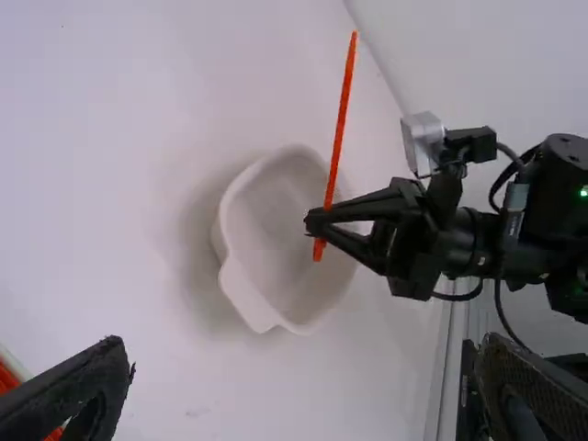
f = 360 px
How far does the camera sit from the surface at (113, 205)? 24.5 centimetres
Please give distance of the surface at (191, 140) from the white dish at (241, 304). 16.0 centimetres
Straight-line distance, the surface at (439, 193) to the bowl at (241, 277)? 16.1 centimetres
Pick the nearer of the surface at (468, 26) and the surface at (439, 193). The surface at (439, 193)
